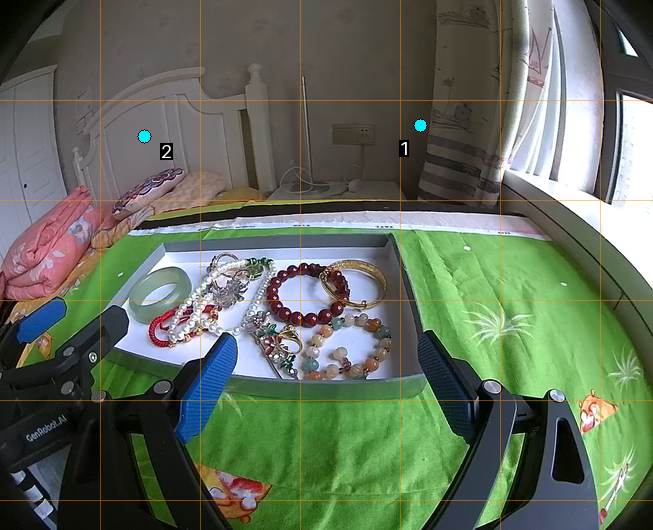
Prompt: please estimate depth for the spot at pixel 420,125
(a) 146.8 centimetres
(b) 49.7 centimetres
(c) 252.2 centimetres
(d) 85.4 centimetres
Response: d

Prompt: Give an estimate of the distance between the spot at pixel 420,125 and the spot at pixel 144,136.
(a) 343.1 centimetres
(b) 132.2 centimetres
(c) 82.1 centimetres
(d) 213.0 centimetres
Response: b

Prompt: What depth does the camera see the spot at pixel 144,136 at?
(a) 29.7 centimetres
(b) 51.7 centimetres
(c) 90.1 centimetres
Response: c

